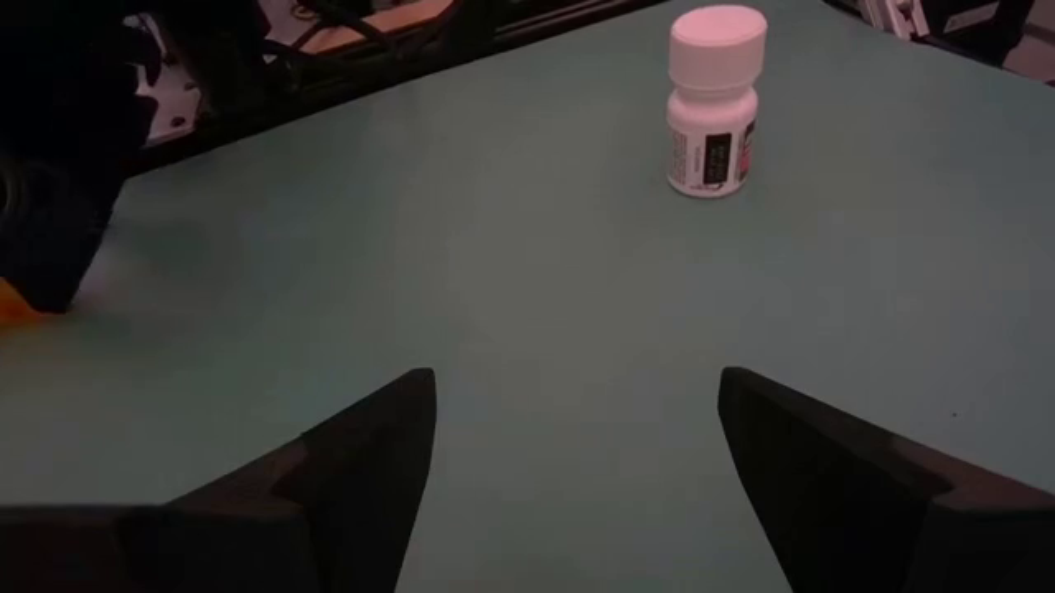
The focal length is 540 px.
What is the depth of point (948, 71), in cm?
25.6
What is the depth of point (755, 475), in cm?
9.3
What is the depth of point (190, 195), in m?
0.296
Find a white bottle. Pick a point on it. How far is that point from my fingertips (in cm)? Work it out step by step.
Where the fingertips would meet: at (582, 395), depth ≈ 11.0 cm
White bottle: at (716, 101), depth ≈ 19.6 cm
Forward = object depth - fingertip depth = 19.6 - 11.0 = 8.6 cm
Right of the fingertips ≈ 5.8 cm
Down from the fingertips ≈ -9.3 cm
Straight-line distance = √(forward² + right² + down²) = √(8.6² + 5.8² + (-9.3)²) = 13.9 cm
